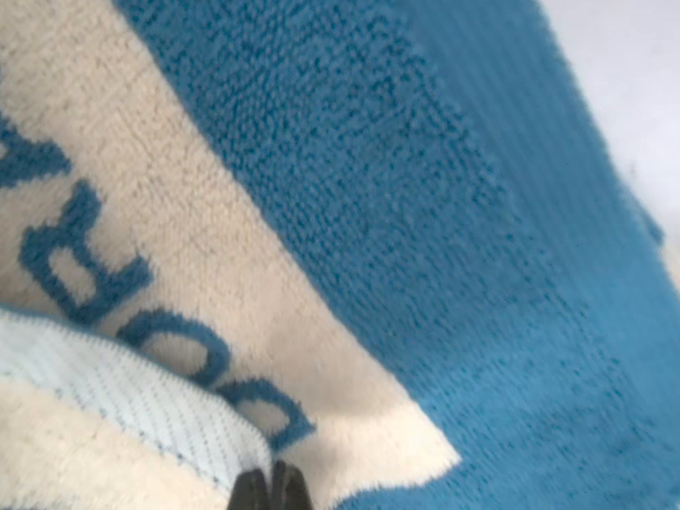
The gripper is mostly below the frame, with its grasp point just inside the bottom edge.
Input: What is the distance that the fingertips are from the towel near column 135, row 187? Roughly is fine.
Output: It measures 7 cm.
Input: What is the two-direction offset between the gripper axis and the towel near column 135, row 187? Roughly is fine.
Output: Shift 3 cm to the left and 6 cm up.
